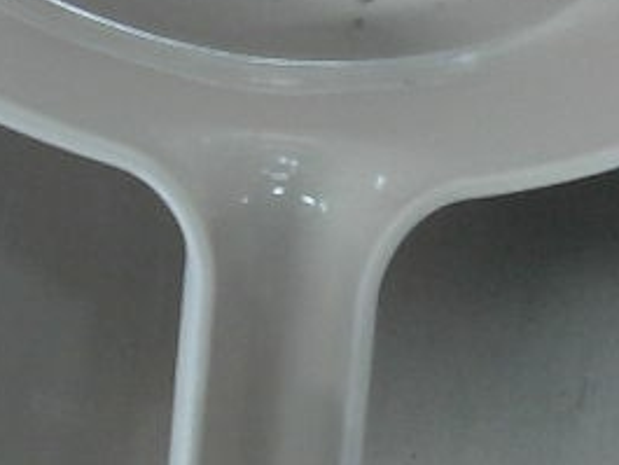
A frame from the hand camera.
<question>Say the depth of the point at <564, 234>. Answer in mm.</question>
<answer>248 mm</answer>
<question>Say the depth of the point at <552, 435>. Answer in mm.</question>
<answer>260 mm</answer>
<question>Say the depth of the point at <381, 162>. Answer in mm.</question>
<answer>168 mm</answer>
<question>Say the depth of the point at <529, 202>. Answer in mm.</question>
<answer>245 mm</answer>
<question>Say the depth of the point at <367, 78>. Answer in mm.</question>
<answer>202 mm</answer>
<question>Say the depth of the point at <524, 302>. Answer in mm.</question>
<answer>251 mm</answer>
